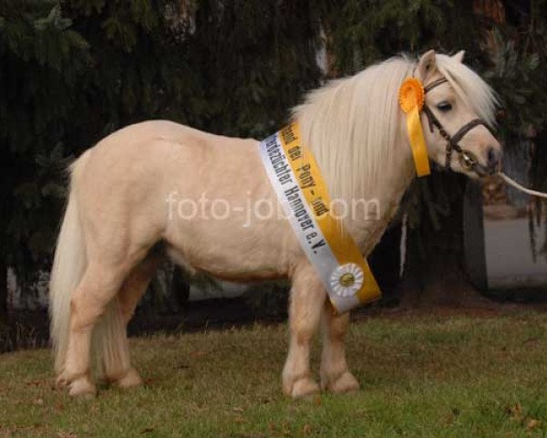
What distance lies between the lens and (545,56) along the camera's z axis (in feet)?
31.3

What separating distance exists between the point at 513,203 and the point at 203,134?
17.3 m

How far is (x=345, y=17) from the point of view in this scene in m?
9.32

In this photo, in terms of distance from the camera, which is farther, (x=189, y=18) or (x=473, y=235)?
(x=473, y=235)

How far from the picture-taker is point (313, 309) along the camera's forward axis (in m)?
6.27

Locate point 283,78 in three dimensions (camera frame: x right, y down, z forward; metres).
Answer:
(0.09, -1.24, 9.76)

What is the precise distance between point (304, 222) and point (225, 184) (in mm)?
551

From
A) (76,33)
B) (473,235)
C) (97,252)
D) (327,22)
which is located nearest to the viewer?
(97,252)

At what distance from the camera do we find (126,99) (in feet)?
30.6

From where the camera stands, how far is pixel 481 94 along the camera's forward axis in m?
6.17

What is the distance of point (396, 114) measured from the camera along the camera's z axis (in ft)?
20.5

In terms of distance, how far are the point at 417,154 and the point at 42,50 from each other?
3.09m

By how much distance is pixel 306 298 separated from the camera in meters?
6.25

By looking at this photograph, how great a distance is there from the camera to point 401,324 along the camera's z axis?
952cm

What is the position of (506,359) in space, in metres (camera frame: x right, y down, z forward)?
(1.63, 0.98, 7.67)

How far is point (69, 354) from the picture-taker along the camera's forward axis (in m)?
6.68

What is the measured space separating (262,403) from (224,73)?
448cm

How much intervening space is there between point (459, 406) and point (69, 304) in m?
2.49

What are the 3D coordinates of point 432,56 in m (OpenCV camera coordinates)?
(0.89, -0.91, 6.15)

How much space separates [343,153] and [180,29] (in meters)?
4.17

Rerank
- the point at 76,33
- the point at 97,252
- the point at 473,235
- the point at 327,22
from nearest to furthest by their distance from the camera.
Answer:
1. the point at 97,252
2. the point at 76,33
3. the point at 327,22
4. the point at 473,235

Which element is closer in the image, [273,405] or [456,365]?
[273,405]

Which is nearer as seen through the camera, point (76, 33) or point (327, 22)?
point (76, 33)
